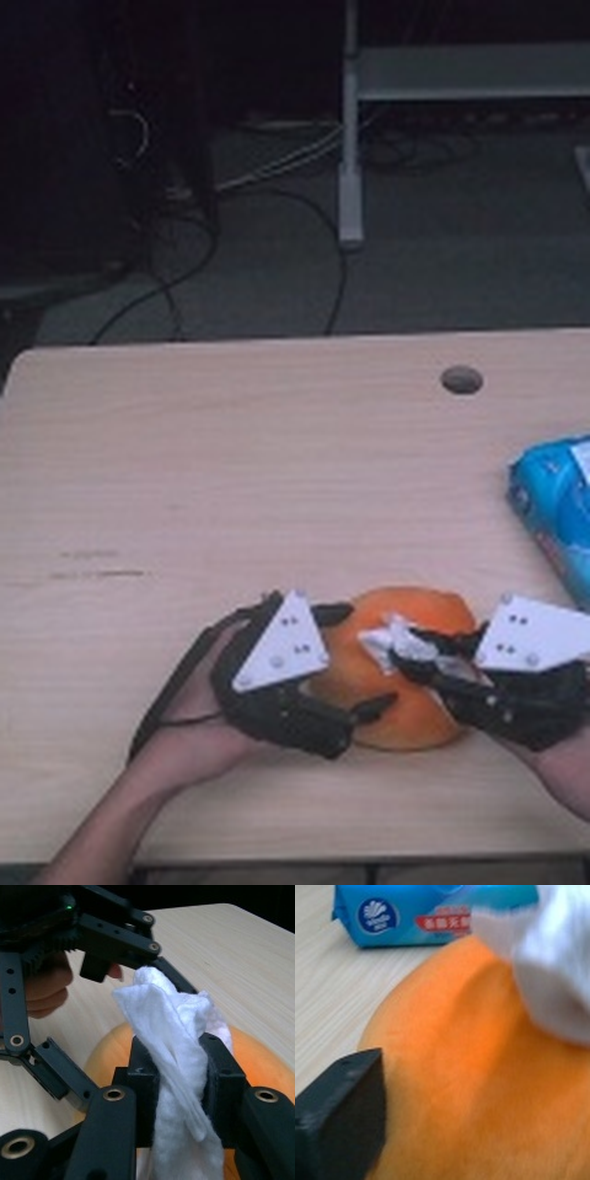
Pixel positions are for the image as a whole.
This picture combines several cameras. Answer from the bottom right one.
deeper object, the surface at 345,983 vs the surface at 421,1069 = surface at 345,983
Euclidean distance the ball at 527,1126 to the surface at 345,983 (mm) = 264
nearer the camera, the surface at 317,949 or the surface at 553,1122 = surface at 553,1122
